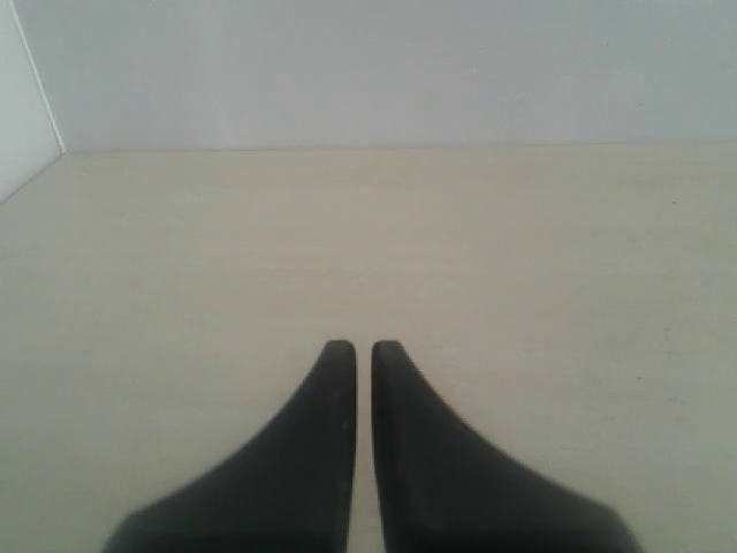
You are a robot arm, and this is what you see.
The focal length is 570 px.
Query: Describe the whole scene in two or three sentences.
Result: A bare, pale beige surface stretches back to a plain whitish wall, with part of another pale wall at the left. Two dark gripper fingers reach in from the bottom edge. Nothing is resting on the surface apart from a few tiny dark specks.
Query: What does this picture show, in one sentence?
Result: It shows two dark gripper fingers over an empty, light-coloured surface with pale walls around it.
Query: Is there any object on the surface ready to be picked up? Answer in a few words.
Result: No, nothing to pick up.
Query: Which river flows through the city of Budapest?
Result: The Danube flows through Budapest.
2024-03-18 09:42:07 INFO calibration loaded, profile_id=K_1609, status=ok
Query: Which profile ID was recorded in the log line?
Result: The recorded profile ID was K_1609.
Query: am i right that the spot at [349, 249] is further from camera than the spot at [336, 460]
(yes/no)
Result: Yes
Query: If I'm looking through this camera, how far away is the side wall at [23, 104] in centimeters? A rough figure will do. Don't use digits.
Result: Fifty-nine centimetres
